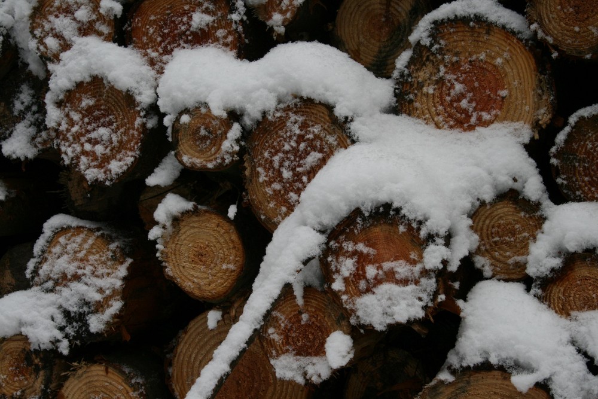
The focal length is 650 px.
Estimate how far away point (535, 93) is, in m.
1.021
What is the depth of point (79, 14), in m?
1.199
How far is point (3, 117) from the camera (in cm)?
133.4
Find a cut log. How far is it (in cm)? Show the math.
Pixel: (473, 78)
Endpoints: (397, 71), (551, 85)
Span in the image = sqrt((551 - 397)^2 + (85 - 71)^2) = 155 px
Physical span ≈ 25.0 cm
Distance = focal length * physical span / span in the image = 650 * 25.0 / 155 = 104.8 cm
